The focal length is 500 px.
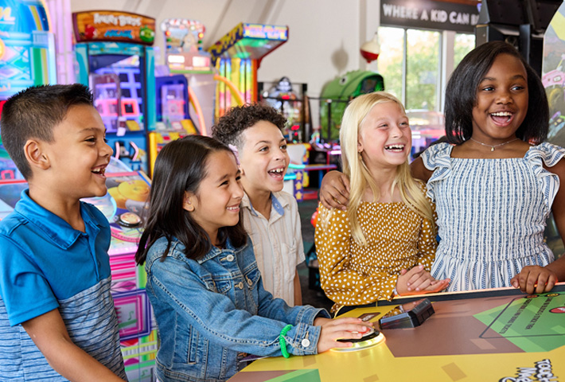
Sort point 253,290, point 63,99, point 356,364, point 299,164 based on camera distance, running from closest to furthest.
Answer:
point 356,364, point 63,99, point 253,290, point 299,164

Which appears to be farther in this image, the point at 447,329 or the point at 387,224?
the point at 387,224

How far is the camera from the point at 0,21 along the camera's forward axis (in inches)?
93.8

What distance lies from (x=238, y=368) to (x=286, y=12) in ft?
26.3

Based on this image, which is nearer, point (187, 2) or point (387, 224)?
point (387, 224)

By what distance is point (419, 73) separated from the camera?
10.4m

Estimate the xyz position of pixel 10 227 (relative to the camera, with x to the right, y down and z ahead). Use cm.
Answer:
(-55, 7, 100)

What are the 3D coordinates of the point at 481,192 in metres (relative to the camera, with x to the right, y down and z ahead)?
(0.59, 0.00, 1.47)

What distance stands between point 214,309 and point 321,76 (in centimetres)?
830

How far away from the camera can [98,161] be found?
1107 millimetres

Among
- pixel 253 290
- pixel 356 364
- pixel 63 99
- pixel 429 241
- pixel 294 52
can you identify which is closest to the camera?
pixel 356 364

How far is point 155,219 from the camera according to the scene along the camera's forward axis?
4.08 feet

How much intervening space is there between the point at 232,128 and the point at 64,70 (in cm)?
138

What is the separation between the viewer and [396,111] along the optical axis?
59.9 inches

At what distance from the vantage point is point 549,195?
4.59 feet

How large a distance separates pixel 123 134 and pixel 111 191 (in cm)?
216

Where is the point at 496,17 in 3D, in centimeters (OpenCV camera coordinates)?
(105, -85, 243)

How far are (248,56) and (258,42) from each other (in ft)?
1.52

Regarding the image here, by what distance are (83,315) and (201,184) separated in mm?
407

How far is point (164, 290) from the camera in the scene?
3.73 feet

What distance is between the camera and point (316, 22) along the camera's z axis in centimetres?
883

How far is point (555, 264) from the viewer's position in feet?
4.54

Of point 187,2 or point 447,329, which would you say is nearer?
point 447,329
